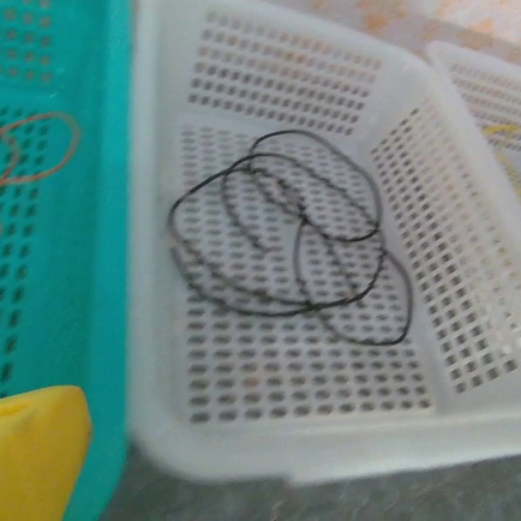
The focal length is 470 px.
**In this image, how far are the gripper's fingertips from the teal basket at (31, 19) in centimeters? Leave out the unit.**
35.1

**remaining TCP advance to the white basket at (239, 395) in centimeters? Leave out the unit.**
14.1

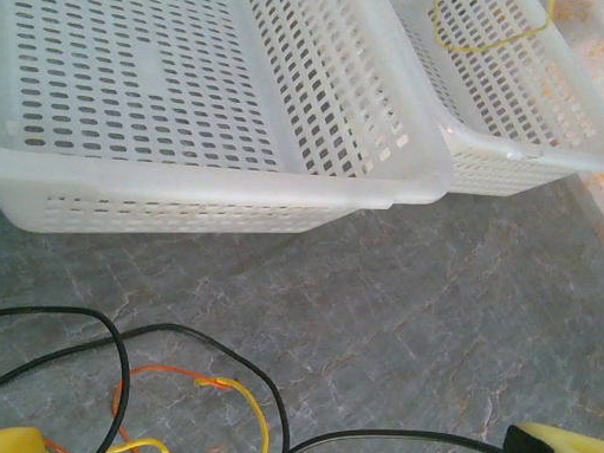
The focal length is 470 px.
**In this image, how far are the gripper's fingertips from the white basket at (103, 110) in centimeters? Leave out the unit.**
26.9

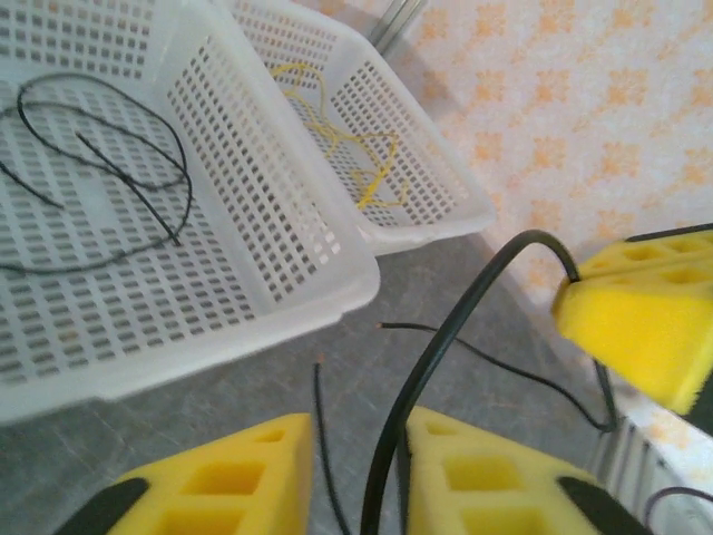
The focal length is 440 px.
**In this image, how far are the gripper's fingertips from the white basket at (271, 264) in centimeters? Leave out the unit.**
28.5

